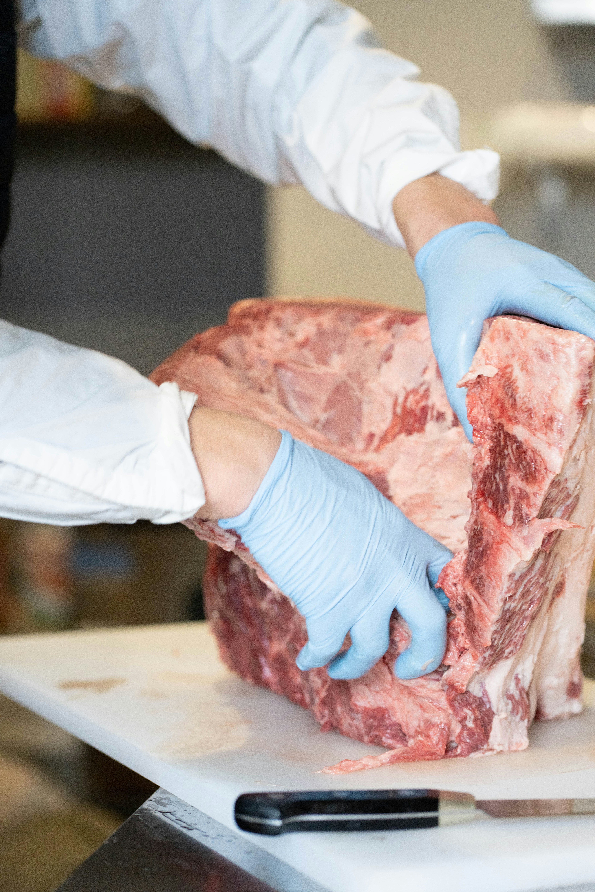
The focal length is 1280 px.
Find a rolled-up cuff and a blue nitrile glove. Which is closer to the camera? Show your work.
Rolled-up cuff: at (443, 164), depth ~ 92.8 cm
Blue nitrile glove: at (345, 563), depth ~ 78.8 cm
Depths: 78.8 < 92.8
Closer: blue nitrile glove
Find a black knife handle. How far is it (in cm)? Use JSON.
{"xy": [337, 811], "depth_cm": 71.1}
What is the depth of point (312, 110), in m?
1.016
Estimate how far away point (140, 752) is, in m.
0.838
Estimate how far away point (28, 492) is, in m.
0.731
